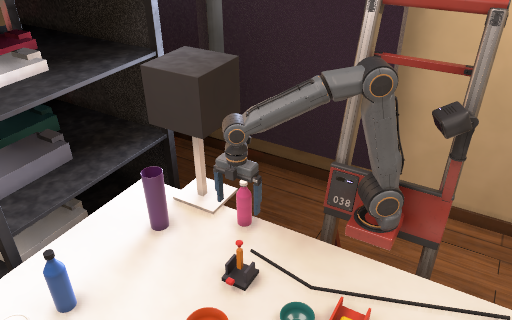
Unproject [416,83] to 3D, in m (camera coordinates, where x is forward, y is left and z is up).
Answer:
(2.559, -0.947, 0.451)

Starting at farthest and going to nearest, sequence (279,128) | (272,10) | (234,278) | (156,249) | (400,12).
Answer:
(279,128) > (272,10) > (400,12) > (156,249) > (234,278)

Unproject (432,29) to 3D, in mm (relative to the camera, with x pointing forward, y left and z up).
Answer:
(2379, -968, 716)

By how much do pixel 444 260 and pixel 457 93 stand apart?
37.95 inches

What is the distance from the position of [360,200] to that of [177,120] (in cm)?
72.1

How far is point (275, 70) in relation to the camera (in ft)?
8.898

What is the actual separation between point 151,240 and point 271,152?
1.900 m

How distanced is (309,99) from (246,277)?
58.5 centimetres

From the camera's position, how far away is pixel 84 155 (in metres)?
1.945

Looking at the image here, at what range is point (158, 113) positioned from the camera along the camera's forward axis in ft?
4.958

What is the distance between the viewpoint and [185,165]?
11.190 feet

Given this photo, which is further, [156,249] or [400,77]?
[400,77]

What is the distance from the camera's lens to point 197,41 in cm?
291.4

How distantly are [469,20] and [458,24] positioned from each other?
5.5 cm

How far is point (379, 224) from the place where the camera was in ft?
4.777

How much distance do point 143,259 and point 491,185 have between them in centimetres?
213.8

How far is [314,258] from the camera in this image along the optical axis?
1.485 m

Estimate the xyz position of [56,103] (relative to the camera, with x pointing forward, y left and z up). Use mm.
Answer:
(2427, 1116, 316)

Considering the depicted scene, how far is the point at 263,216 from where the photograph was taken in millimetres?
2869

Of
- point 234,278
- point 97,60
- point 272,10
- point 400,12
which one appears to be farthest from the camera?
point 272,10

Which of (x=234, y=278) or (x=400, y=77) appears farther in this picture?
(x=400, y=77)

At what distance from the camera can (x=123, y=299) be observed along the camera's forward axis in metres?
1.341

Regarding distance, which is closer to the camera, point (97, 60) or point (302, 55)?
point (97, 60)
